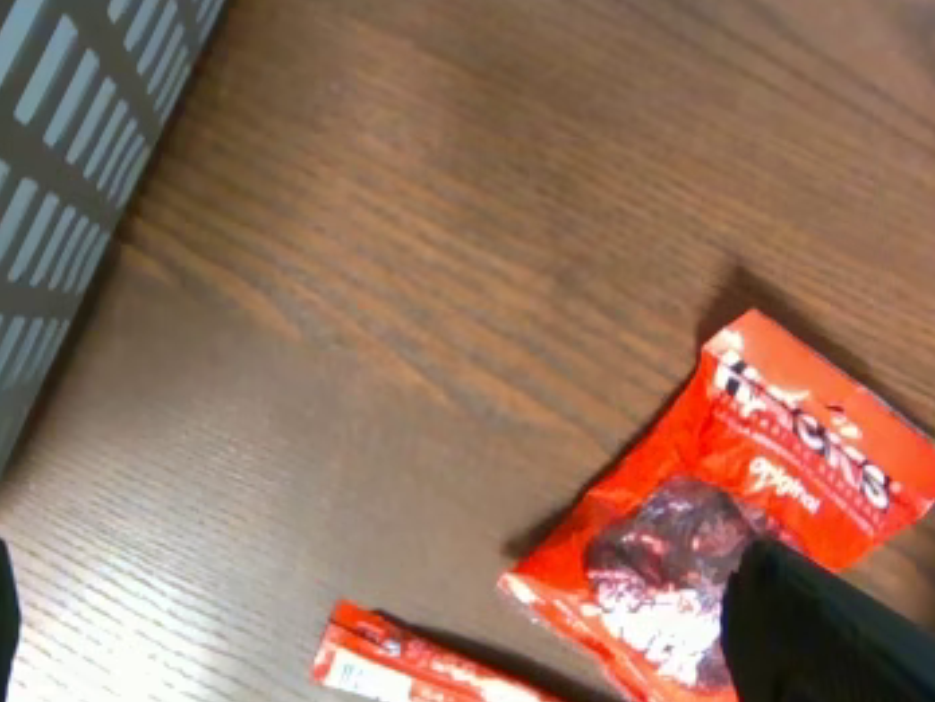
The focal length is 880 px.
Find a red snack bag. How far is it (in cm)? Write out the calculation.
Position in the image: (777, 455)
Edges: (607, 670), (856, 384)
Span in the image = sqrt((856 - 607)^2 + (670 - 384)^2) = 379 px
Real span: about 15.4 cm
Depth = focal length * real span / span in the image = 880 * 15.4 / 379 = 35.8 cm
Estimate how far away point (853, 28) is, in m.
0.402
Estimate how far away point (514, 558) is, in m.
0.372
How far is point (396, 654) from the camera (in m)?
0.359
